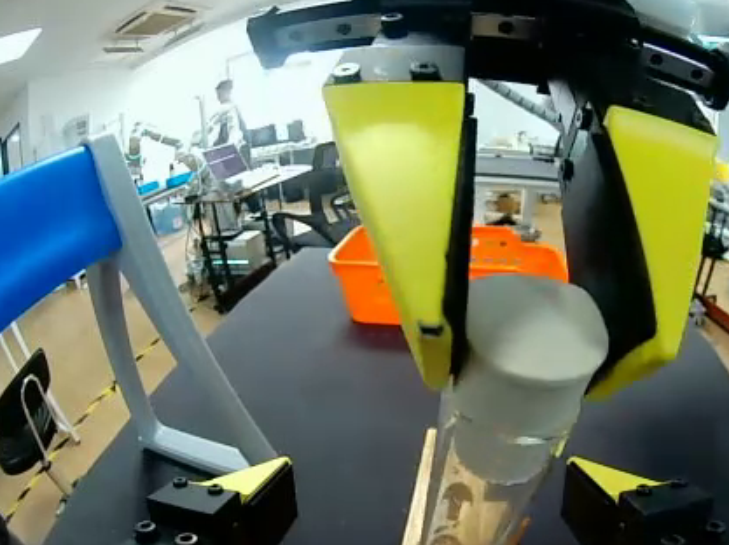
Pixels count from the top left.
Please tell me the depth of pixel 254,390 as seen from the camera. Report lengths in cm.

36.7

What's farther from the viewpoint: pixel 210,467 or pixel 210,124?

pixel 210,124

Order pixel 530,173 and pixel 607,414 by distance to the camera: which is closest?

pixel 607,414

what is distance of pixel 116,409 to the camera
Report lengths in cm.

144.5

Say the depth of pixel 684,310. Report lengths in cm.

5.3

